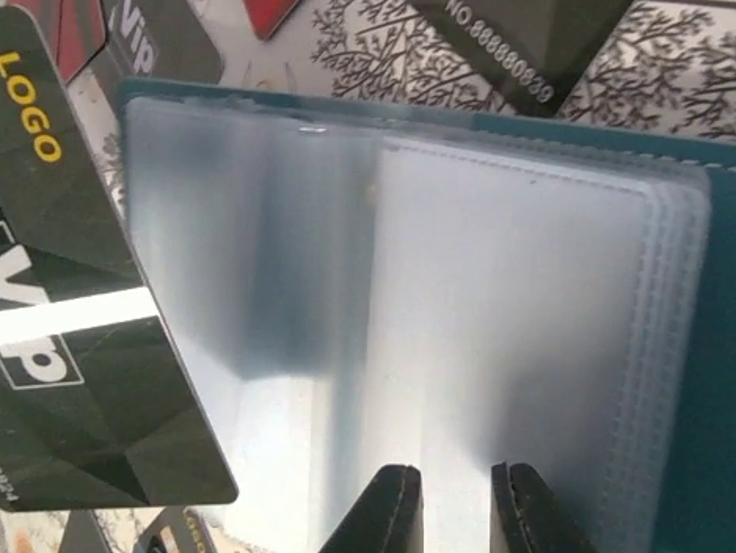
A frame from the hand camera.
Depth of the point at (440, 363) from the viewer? Relative to the camera, the point at (440, 363) sits at a depth of 10.7 cm.
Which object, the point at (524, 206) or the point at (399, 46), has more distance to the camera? Comparing the point at (524, 206) with the point at (399, 46), the object at greater depth is the point at (399, 46).
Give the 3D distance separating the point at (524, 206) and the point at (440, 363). The distance of the point at (524, 206) from the point at (440, 363) is about 3.0 cm.
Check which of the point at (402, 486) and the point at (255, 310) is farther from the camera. Between the point at (402, 486) and the point at (255, 310), the one lying at greater depth is the point at (255, 310).
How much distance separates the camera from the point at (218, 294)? The camera sees the point at (218, 294) at a depth of 14.9 cm.
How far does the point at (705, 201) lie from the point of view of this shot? The estimated depth of the point at (705, 201) from the camera is 8.0 cm.
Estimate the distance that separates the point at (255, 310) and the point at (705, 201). A string stretched from the point at (255, 310) to the point at (705, 201) would measure 9.2 cm.
